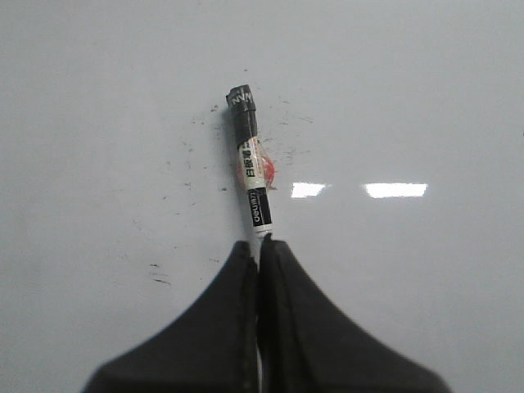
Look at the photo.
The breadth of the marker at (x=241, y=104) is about 17 millimeters.
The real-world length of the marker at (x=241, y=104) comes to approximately 111 millimeters.
